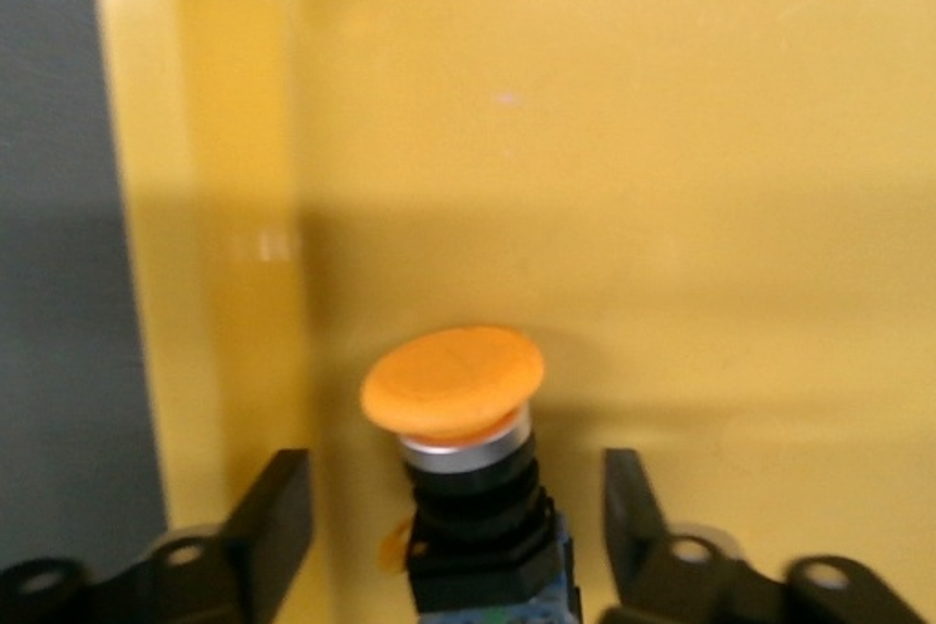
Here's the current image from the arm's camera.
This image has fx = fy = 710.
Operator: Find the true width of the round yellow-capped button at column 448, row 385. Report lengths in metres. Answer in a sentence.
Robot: The span of the round yellow-capped button at column 448, row 385 from edge to edge is 0.038 metres.
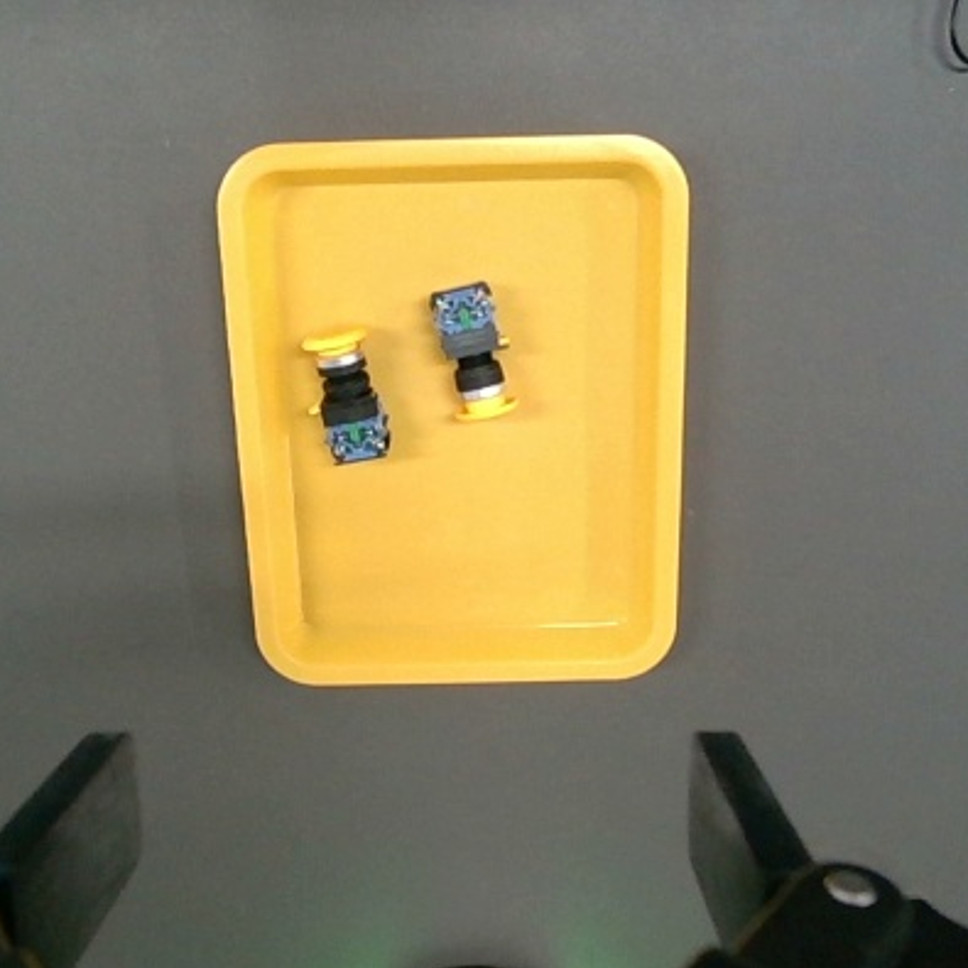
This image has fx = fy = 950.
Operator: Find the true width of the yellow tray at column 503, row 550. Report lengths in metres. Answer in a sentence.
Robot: The span of the yellow tray at column 503, row 550 from edge to edge is 0.266 metres.
